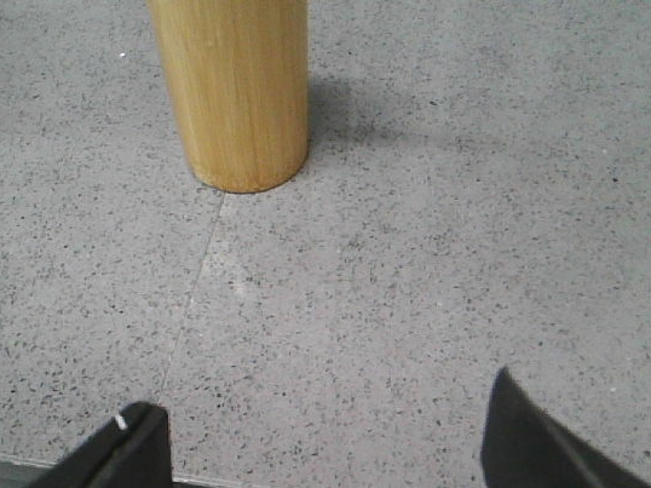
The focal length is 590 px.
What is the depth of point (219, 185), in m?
0.366
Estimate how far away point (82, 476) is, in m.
0.085
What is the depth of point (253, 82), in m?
0.304
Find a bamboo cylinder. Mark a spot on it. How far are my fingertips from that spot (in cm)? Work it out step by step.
Where the fingertips would meet: at (327, 440), depth ≈ 11.7 cm
Bamboo cylinder: at (240, 91), depth ≈ 30.6 cm
Forward = object depth - fingertip depth = 30.6 - 11.7 = 18.9 cm
Right of the fingertips ≈ -4.0 cm
Down from the fingertips ≈ -12.7 cm
Distance = √(forward² + right² + down²) = √(18.9² + (-4.0)² + (-12.7)²) = 23.1 cm
